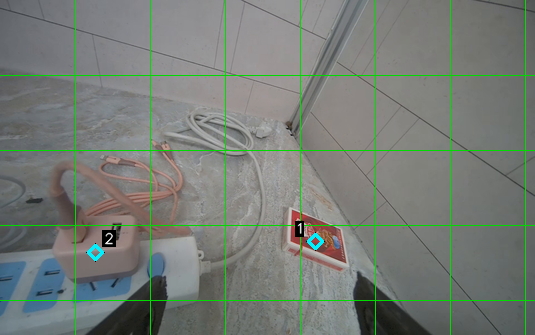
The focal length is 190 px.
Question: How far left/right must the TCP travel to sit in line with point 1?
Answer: right by 81 millimeters

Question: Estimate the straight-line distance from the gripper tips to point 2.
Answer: around 102 millimeters

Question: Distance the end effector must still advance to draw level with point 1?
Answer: around 129 millimeters

